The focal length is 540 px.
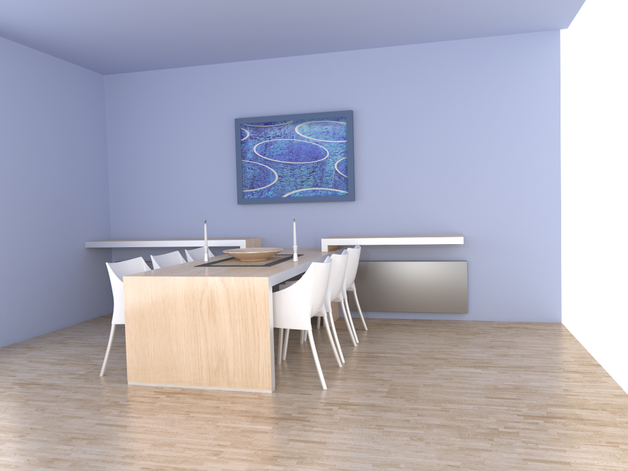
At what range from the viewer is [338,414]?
2.96 m

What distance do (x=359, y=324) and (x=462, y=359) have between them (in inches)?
56.6

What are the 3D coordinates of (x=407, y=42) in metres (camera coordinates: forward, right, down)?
(5.23, 0.90, -1.85)

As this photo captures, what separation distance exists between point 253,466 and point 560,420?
1593 mm

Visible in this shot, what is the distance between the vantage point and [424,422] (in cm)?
282

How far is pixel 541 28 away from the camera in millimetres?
4913

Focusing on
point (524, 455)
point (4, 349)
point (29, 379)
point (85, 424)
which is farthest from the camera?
point (4, 349)

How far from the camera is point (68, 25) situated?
4506 mm

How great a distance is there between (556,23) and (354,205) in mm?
2437

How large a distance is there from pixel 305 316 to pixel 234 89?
127 inches

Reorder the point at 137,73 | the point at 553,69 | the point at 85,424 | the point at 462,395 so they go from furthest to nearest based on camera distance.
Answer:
the point at 137,73
the point at 553,69
the point at 462,395
the point at 85,424

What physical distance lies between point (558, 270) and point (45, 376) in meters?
4.40

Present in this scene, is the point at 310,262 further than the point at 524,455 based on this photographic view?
Yes

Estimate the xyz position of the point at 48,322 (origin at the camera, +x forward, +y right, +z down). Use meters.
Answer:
(5.25, -2.57, 0.84)

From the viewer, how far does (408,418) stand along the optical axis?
288cm

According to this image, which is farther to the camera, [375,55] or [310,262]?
[375,55]

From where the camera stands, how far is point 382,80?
5378 mm

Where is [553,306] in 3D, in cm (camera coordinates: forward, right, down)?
(510, 225, 67)

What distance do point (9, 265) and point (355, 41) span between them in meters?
3.75

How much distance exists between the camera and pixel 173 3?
409 centimetres

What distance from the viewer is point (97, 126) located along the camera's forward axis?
6.02 metres

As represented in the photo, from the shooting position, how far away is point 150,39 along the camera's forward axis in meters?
4.93

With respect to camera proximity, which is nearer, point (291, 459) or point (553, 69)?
point (291, 459)
